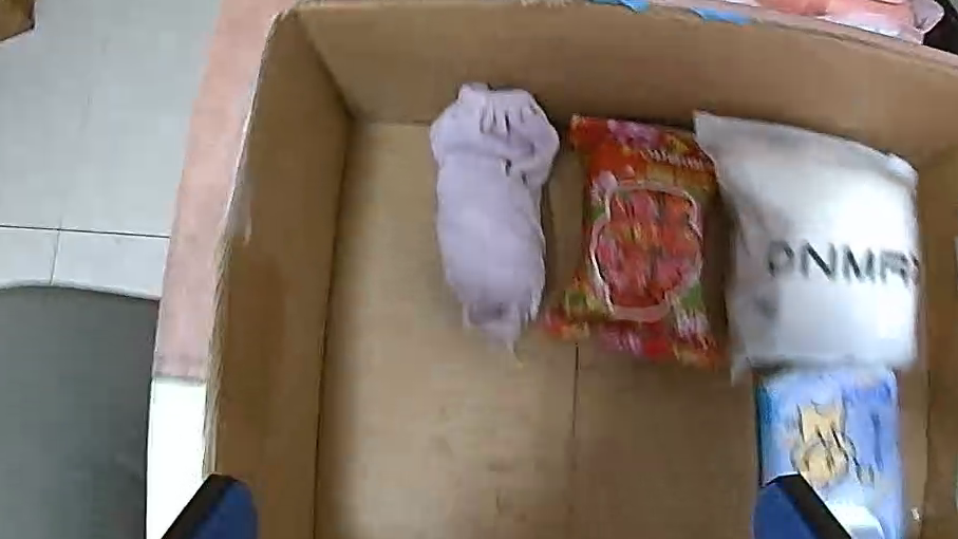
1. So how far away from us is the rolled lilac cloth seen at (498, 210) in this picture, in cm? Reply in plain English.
The rolled lilac cloth seen at (498, 210) is at a depth of 27.4 centimetres.
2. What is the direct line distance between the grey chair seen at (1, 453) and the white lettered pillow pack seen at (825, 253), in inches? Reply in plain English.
The distance separating the grey chair seen at (1, 453) and the white lettered pillow pack seen at (825, 253) is roughly 15.9 inches.
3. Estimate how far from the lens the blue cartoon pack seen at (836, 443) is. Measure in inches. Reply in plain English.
The blue cartoon pack seen at (836, 443) sits 10.6 inches from the camera.
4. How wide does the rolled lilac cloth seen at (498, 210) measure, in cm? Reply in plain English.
Width-wise, the rolled lilac cloth seen at (498, 210) comes in at 4.7 centimetres.
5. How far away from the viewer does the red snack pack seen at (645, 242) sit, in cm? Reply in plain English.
In camera coordinates, the red snack pack seen at (645, 242) has a depth of 28.2 centimetres.
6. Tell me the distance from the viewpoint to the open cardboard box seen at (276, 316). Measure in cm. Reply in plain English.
Relative to the camera, the open cardboard box seen at (276, 316) sits at a depth of 24.9 centimetres.
